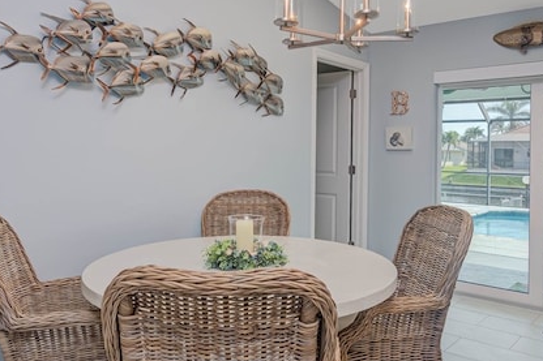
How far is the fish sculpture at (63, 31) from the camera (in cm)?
216.8
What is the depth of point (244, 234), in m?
1.660
